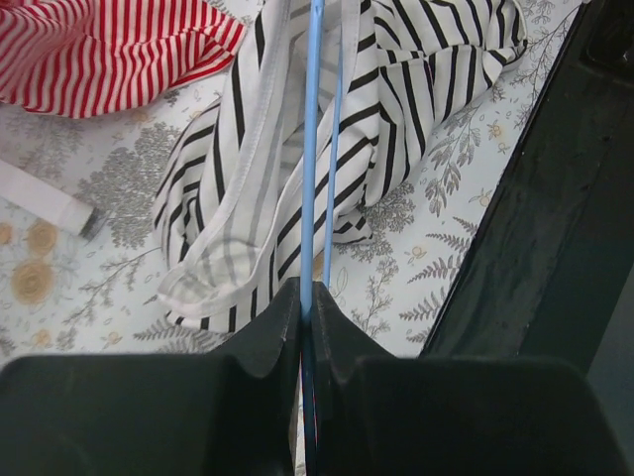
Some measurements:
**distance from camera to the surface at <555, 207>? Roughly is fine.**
~330 mm

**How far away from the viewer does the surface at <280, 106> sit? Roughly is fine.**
~269 mm

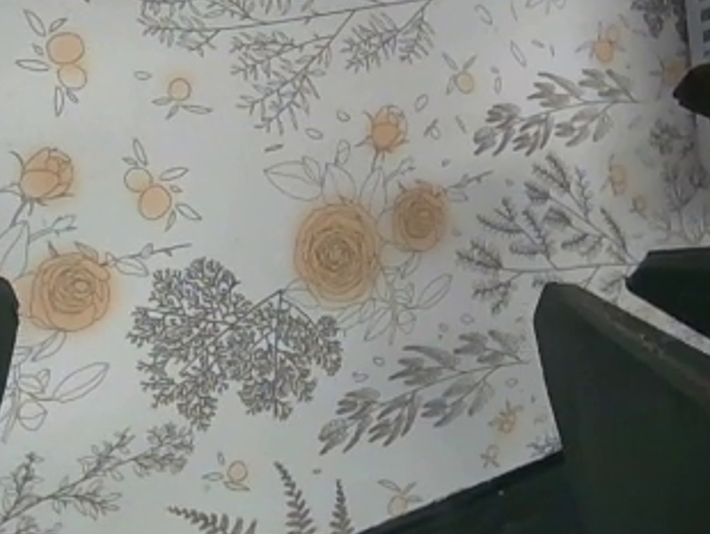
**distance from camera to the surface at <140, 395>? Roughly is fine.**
~311 mm

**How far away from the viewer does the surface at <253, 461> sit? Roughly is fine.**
~334 mm

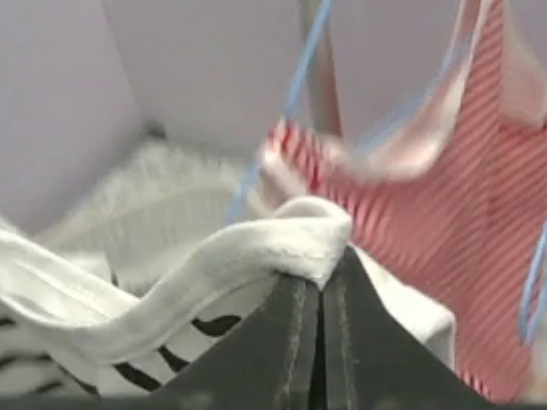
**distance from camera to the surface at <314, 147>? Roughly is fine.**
~444 mm

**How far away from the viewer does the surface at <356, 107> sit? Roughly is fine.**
~939 mm

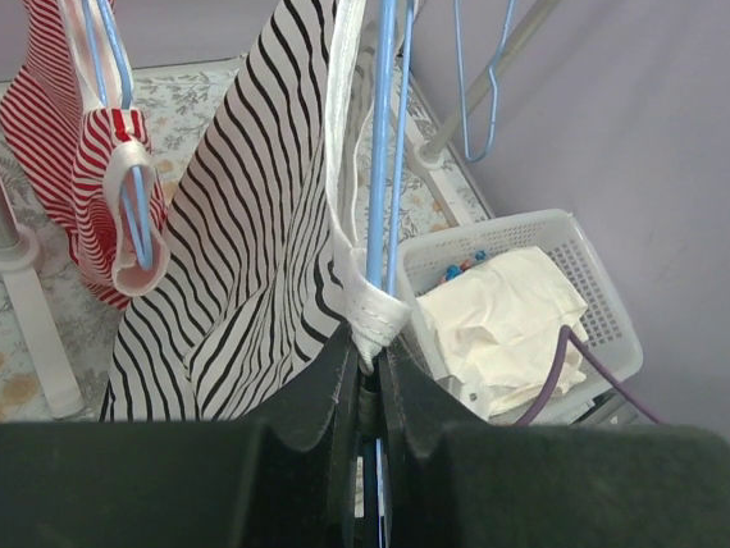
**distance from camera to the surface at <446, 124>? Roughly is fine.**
~746 mm

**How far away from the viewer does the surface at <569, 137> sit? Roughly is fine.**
~741 mm

